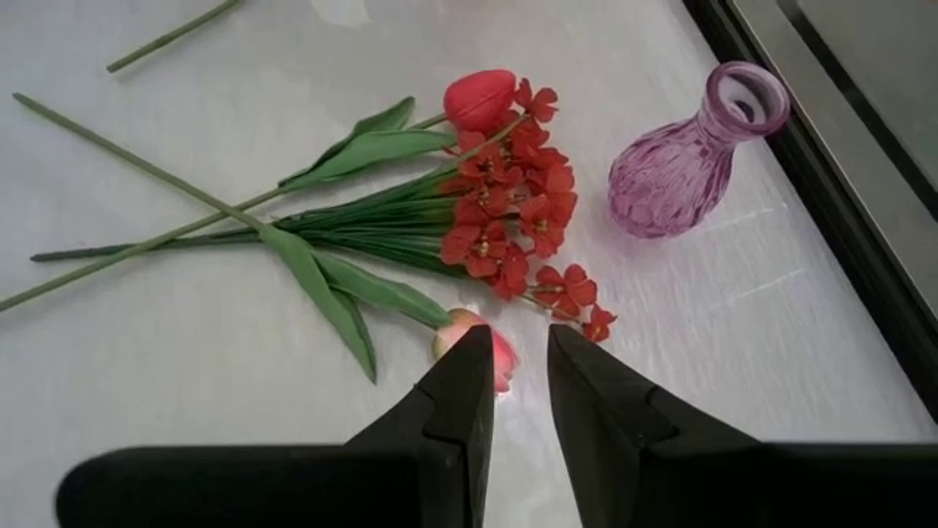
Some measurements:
**Gripper-frame vertical error to the red tulip at 482,100 in cm? Just the number. Count down as positive.**
-4.9

**How far must the jaws travel forward to reach the level of the red tulip at 482,100 in cm? Just the number.**
20.4

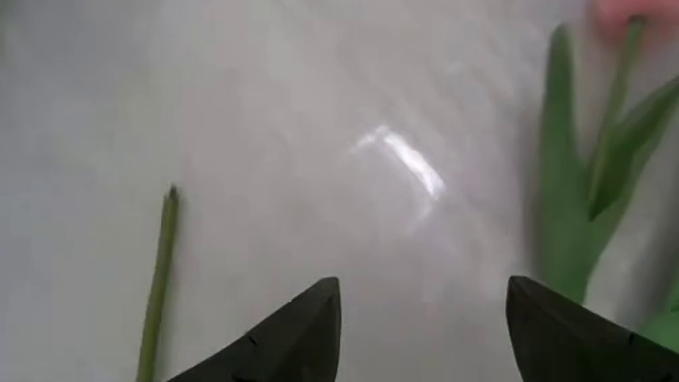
**Gripper-frame vertical error to the pink tulip at 649,2 in cm? Just the number. Positive means down.**
-7.4

**How far must the jaws travel forward to reach the level of the pink tulip at 649,2 in cm? Just the number.**
5.8

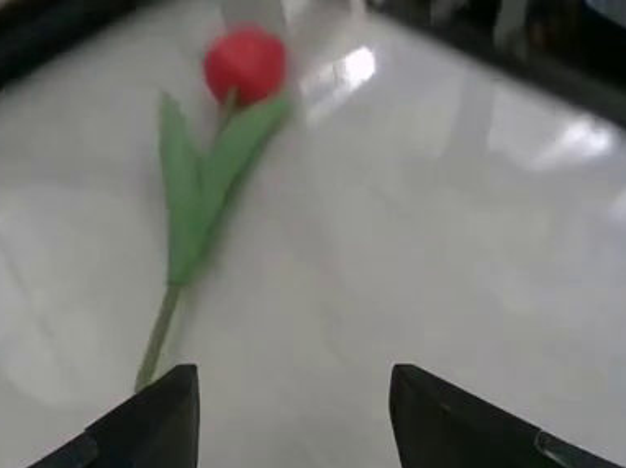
**Gripper-frame vertical error to the red tulip at 244,66 in cm? Just the number. Use signs: + is down.**
-7.3

**How far must the jaws travel forward to reach the level of the red tulip at 244,66 in cm? Just the number.**
15.7

